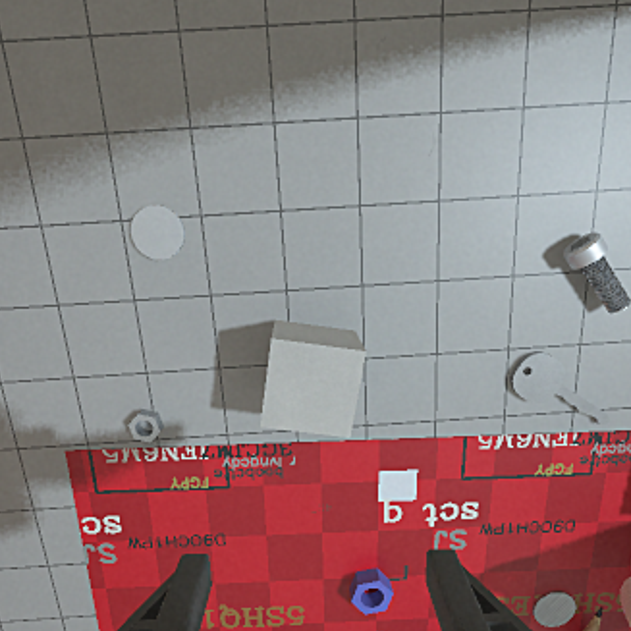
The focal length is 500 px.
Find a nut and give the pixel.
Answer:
(141, 431)

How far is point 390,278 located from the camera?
0.223 m

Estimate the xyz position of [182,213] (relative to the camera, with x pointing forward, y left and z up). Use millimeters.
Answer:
(214, 56, 41)

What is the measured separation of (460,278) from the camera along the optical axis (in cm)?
22.4

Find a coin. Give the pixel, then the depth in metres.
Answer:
(157, 232), 0.213 metres

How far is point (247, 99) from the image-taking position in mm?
208

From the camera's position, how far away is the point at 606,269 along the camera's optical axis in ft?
0.702

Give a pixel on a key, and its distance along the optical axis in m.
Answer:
(548, 384), 0.231 m

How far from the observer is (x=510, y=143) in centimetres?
21.5

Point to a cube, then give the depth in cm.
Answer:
(313, 379), 19.1 cm

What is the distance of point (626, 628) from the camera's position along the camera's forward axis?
262mm

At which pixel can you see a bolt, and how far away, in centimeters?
(597,271), 21.4 centimeters

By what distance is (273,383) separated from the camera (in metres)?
0.191

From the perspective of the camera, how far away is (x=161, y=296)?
220 mm
